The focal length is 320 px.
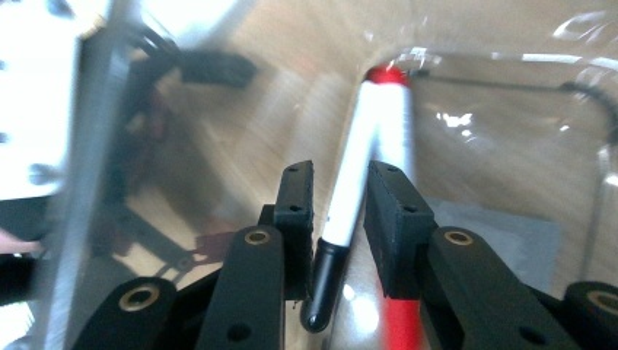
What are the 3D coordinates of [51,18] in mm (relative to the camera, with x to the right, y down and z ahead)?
(-77, -47, 94)

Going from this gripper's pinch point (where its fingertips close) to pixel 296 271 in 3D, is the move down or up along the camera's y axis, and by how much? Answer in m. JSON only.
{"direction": "down", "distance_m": 0.018}

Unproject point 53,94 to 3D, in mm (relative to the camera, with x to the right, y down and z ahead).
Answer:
(-76, -24, 94)

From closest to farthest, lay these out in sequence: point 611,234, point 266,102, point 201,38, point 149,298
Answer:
point 149,298
point 611,234
point 266,102
point 201,38

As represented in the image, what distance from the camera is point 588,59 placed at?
0.462ft

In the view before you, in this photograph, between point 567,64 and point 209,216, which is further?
point 209,216

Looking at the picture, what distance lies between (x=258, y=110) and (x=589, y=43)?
0.551 feet

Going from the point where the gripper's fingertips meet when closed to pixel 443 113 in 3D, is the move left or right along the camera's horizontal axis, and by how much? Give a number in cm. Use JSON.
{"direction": "right", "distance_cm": 6.0}

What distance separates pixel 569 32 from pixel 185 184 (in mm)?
225

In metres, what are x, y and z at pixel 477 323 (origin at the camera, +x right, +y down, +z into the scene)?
(0.026, 0.023, 0.048)

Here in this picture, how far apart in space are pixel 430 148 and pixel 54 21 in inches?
6.17

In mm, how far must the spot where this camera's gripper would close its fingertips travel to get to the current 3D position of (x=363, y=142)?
46

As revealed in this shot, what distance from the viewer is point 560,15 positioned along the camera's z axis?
14.6 centimetres

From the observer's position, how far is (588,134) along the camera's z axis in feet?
0.455

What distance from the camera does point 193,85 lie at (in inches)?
8.52

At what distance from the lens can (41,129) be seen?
9.3cm

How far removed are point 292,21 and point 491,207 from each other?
0.503ft

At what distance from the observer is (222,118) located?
20.7 cm

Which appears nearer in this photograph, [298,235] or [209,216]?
[298,235]

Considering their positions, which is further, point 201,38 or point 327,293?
point 201,38

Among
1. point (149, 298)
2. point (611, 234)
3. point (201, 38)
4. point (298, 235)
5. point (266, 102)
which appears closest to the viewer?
point (149, 298)

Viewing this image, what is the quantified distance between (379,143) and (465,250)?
9.1 centimetres

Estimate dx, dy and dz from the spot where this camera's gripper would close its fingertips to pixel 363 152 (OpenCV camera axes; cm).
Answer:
(1.7, -1.7, 3.7)

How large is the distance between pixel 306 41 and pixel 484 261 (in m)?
0.164

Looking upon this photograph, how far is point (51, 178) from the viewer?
0.313 ft

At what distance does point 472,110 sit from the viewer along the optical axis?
155 millimetres

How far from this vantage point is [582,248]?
0.136m
